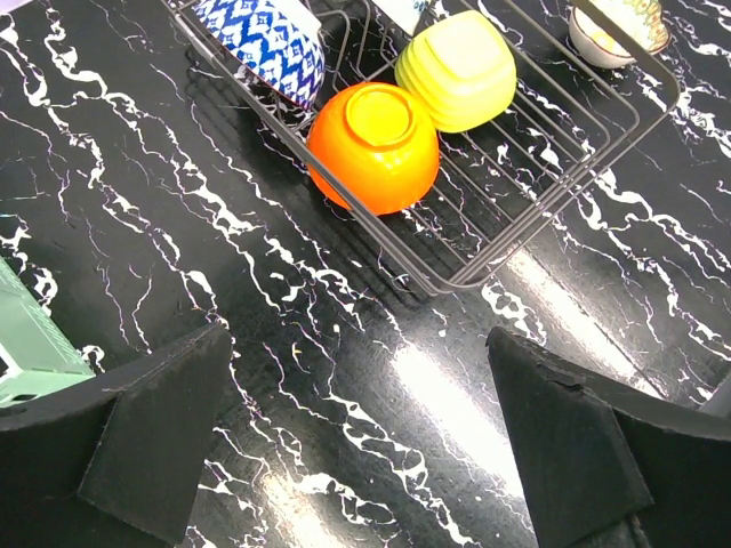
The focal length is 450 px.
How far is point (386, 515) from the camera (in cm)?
34.1
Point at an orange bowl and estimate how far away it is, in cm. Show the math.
Pixel: (374, 134)
Edges: (335, 96), (428, 190)
Apparent span = √((428 - 335)² + (190 - 96)²) = 132 px
Physical span ≈ 10.7 cm
Distance from the camera = focal length · physical span / apparent span = 450 · 10.7 / 132 = 36.5 cm
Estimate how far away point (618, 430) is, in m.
0.08
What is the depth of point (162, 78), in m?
0.43
